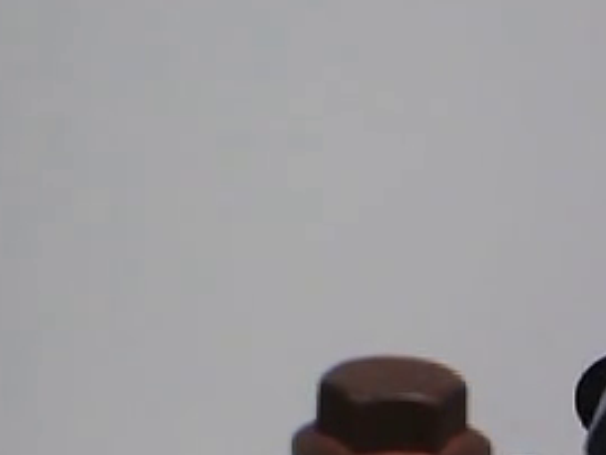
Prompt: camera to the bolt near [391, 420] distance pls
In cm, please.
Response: approx. 10.3 cm

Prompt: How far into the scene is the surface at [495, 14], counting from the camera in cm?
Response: approx. 59.1 cm

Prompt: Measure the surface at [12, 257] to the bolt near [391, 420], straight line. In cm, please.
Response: approx. 65.4 cm

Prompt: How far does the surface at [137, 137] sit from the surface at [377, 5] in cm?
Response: approx. 17.1 cm

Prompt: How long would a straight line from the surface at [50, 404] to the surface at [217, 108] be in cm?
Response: approx. 23.9 cm

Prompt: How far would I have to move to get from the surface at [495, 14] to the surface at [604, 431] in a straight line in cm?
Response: approx. 39.7 cm

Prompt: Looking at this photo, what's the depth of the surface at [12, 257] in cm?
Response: approx. 72.6 cm

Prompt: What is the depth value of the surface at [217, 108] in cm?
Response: approx. 65.6 cm

